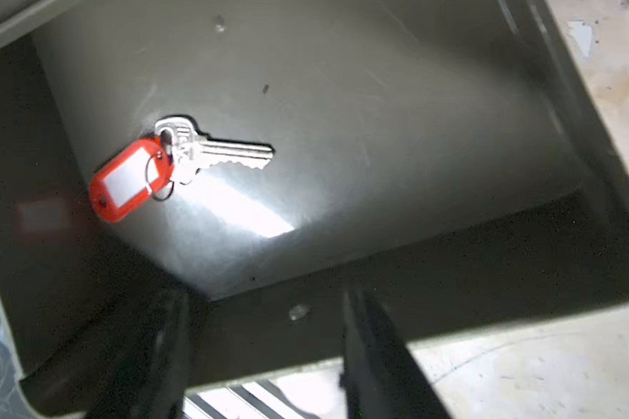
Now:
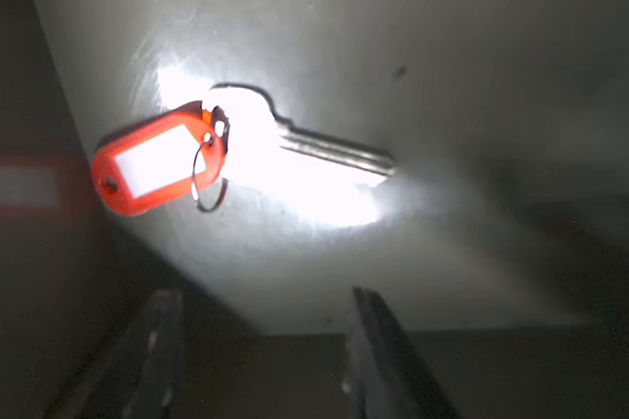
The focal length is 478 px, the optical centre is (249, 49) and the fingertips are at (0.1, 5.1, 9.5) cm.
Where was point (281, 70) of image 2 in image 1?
[198, 101]
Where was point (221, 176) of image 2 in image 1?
[170, 180]
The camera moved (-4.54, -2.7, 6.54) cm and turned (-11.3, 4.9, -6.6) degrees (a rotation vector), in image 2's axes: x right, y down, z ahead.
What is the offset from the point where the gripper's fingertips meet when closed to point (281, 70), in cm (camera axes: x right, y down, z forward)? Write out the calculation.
Same point in image 1: (198, 101)
Lens distortion: small
Corrected for the turn = (198, 101) rotated by (11.3, -4.9, 6.6) degrees = (156, -2)
Shift in x = 156 - 281 = -125 px
Pixels from centre = 156 - 249 = -93 px
Depth = (focal length * move right - pixels from centre * move ahead) / shift = (478 * (-4.54) - (-93) * 6.54) / (-125) = (-2170.12 - (-608.22)) / (-125) = -1561.9 / (-125) = 12.5 cm
Right of the camera = (x - centre x) * depth / focal length = (281 - 249) * 12.5 / 478 = 0.8 cm
Down from the camera = (y - centre y) * depth / focal length = (70 - 49) * 12.5 / 478 = 0.5 cm
From the fingertips = (right, down, depth) - fingertips = (0.8, 0.5, 12.5) - (0.1, 5.1, 9.5) = (0.7, -4.6, 3.0) cm
Between the fingers? no
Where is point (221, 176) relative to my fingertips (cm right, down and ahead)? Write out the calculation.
Same point in image 1: (170, 180)
Lens distortion: small
Corrected for the turn = (170, 180) rotated by (11.3, -4.9, 6.6) degrees = (121, 72)
Shift in y = 72 - 176 = -104 px
Pixels from centre = 72 - 49 = 23 px
Depth = (focal length * move down - pixels from centre * move ahead) / shift = (478 * (-2.7) - 23 * 6.54) / (-104) = (-1290.6 - 150.42) / (-104) = -1441.02 / (-104) = 13.9 cm
Right of the camera ≈ -0.8 cm
Down from the camera ≈ 3.4 cm
From the fingertips = (right, down, depth) - fingertips = (-0.8, 3.4, 13.9) - (0.1, 5.1, 9.5) = (-0.9, -1.7, 4.4) cm
Between the fingers? no
